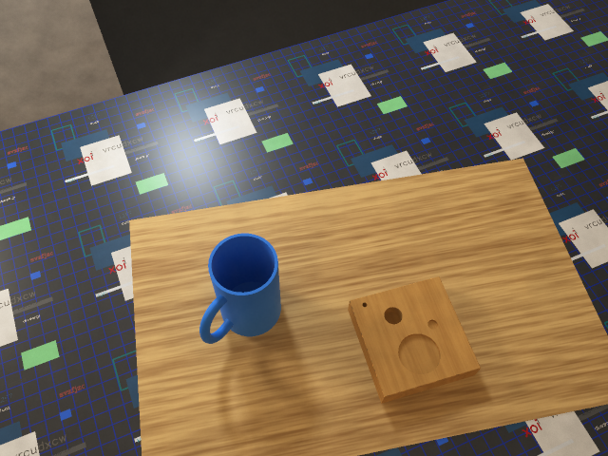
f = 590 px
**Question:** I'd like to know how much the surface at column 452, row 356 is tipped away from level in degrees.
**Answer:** 0°

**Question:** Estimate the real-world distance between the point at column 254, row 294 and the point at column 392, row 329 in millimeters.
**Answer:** 158 millimeters

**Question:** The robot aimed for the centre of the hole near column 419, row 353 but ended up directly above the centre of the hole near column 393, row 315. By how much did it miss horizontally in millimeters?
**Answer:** 47 millimeters

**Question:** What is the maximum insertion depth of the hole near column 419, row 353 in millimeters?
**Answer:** 4 millimeters

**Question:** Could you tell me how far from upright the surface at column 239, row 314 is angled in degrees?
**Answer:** 0°

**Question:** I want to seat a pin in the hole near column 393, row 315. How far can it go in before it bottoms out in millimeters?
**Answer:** 15 millimeters

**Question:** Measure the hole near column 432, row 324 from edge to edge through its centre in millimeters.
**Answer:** 10 millimeters

